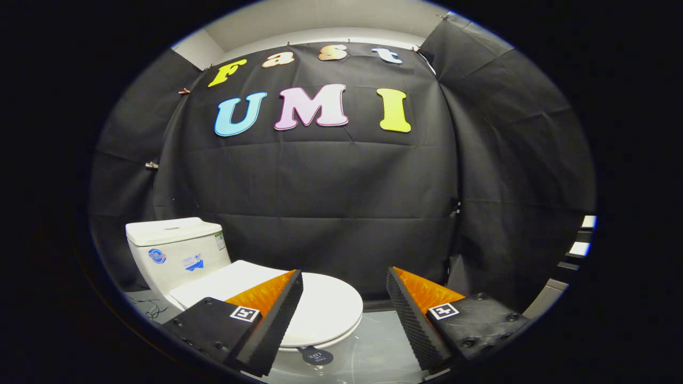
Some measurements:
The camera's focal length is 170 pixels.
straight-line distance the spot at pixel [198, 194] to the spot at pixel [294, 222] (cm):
59.8
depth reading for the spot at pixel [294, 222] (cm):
74.7
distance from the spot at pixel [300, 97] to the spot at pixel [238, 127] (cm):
38.1
